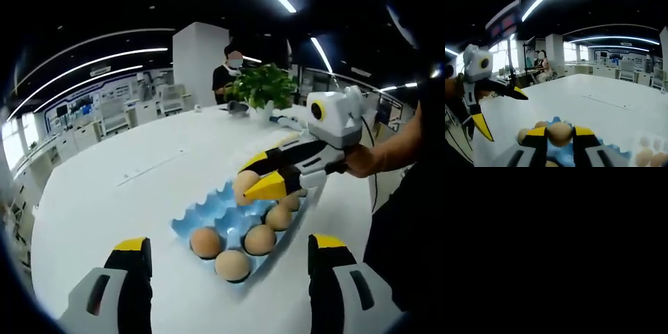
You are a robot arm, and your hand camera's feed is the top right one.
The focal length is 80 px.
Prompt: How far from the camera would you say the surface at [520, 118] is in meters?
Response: 0.28 m.

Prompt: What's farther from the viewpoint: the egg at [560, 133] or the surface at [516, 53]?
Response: The surface at [516, 53].

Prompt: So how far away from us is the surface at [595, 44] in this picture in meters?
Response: 5.42 m.

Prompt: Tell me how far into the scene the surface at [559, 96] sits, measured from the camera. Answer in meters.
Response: 0.46 m.

